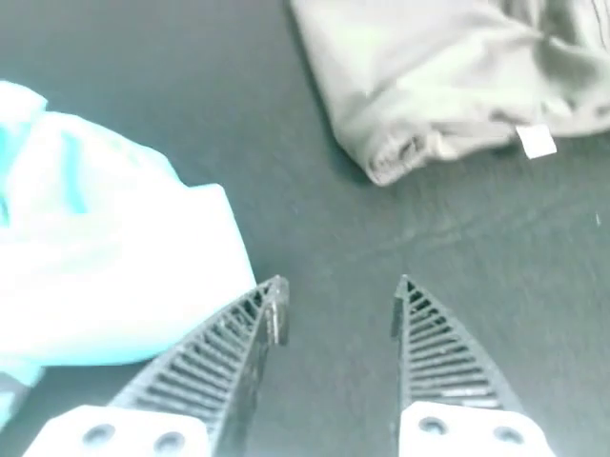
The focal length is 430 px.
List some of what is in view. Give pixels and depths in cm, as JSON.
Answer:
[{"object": "grey shirt", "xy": [449, 76], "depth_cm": 23.9}]

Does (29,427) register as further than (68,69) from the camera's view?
No

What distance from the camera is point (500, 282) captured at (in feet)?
0.681

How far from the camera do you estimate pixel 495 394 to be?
3.29 inches

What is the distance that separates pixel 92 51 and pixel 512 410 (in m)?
0.312

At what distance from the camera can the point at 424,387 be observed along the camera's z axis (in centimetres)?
8.6

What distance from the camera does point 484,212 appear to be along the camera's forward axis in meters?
0.220

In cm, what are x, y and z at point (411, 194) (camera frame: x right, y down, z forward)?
(5.1, -1.8, 22.7)

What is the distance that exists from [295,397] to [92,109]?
211 millimetres

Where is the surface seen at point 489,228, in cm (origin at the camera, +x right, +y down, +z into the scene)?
(8.8, 0.0, 21.7)

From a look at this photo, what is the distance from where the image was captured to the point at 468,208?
22.2cm

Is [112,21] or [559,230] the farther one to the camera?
[112,21]

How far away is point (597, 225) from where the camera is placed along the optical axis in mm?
213

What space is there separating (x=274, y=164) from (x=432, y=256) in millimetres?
99

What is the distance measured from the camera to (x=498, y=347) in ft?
0.650

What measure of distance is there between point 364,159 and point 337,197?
0.090 feet

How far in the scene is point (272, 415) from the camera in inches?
7.77
